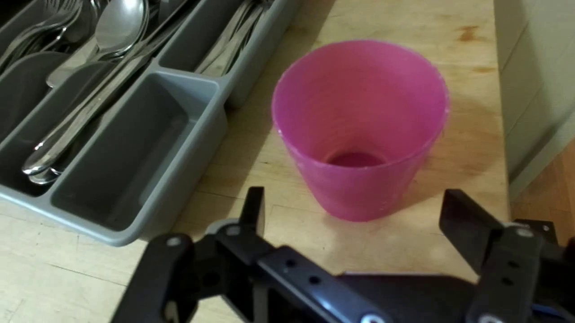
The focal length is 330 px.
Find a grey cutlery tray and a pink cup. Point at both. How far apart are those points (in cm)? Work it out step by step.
Grey cutlery tray: at (118, 194), depth ≈ 23.4 cm
Pink cup: at (360, 102), depth ≈ 19.4 cm
Difference across the image ≈ 17.3 cm
Depth difference = 23.4 - 19.4 = 4.0 cm
Distance = √(difference across the image² + depth difference²) = √(17.3² + 4.0²) = 17.8 cm
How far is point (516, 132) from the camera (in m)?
0.81
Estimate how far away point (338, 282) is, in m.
0.08
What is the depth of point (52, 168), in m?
0.21
